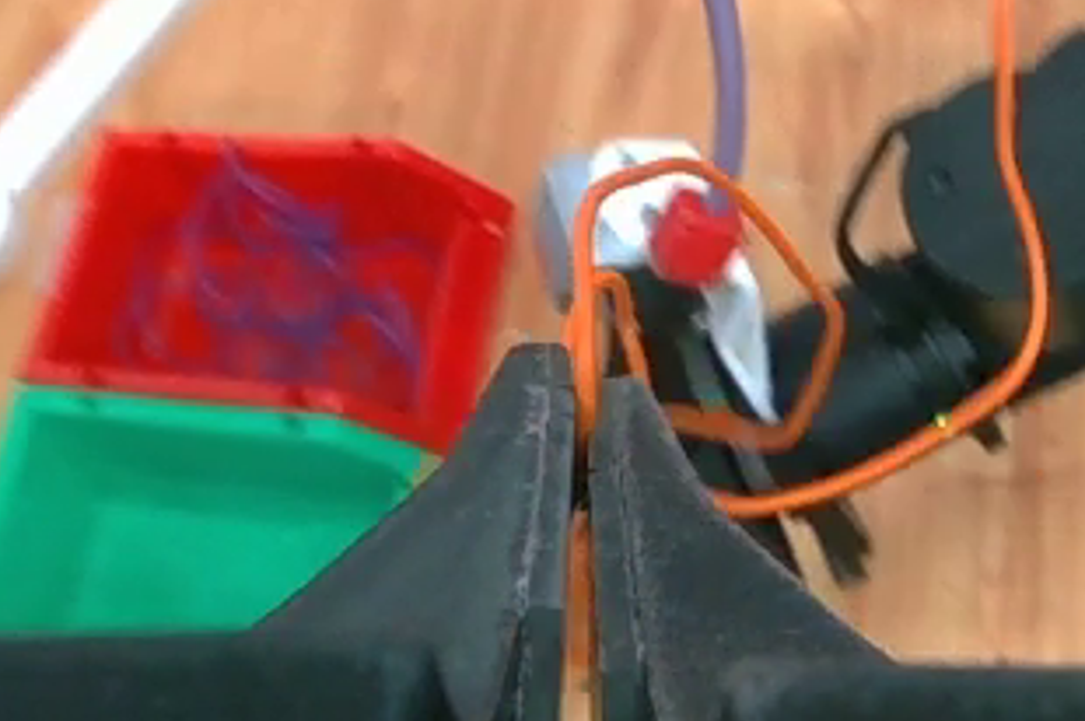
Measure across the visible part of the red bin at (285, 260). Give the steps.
Real size ~ 18.4 cm
Edge pixels: (70, 239), (494, 310)
Size in the image = sqrt((494 - 70)**2 + (310 - 239)**2) = 430 px
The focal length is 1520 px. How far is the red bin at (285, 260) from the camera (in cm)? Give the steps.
Distance = focal length * real size / size in the image = 1520 * 18.4 / 430 = 65.0 cm
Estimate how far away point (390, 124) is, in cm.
73.3
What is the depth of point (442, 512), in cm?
10.1
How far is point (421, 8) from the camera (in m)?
0.761
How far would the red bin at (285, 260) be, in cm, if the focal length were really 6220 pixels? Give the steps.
Distance = focal length * real size / size in the image = 6220 * 18.4 / 430 = 266.2 cm
